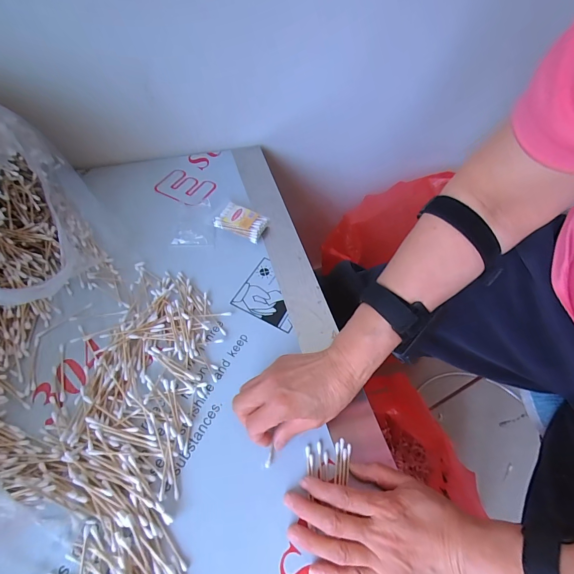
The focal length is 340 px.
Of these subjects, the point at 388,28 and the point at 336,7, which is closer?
the point at 336,7

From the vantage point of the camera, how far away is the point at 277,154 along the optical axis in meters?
0.704

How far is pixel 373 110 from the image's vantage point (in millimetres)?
665

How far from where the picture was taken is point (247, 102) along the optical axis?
0.546 meters

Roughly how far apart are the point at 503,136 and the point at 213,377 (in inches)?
14.36

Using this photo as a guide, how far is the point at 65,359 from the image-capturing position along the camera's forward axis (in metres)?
0.398

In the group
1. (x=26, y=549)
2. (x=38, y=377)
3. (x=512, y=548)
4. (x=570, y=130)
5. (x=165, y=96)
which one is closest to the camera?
(x=570, y=130)

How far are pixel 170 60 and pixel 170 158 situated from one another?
0.239 metres

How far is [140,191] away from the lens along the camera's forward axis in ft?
1.875

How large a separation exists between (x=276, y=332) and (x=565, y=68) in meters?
0.349

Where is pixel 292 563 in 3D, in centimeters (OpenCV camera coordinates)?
(0.5, 24.9, 30.2)

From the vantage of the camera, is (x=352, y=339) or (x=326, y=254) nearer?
(x=352, y=339)

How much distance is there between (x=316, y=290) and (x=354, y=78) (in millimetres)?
384

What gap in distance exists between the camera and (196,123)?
0.566m

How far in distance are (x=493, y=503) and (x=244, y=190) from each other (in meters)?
0.834

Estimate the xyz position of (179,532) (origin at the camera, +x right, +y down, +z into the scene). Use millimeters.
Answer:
(-99, 226, 309)

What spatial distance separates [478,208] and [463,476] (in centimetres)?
47.4

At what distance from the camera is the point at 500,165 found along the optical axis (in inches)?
10.58

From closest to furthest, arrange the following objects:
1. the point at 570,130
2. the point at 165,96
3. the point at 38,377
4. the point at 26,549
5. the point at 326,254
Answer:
the point at 570,130 → the point at 26,549 → the point at 38,377 → the point at 165,96 → the point at 326,254

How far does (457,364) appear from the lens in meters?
0.474

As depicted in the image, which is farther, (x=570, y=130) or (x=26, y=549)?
(x=26, y=549)

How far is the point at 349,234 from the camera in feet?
2.340

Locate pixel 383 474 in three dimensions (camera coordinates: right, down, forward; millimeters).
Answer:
(95, 185, 331)
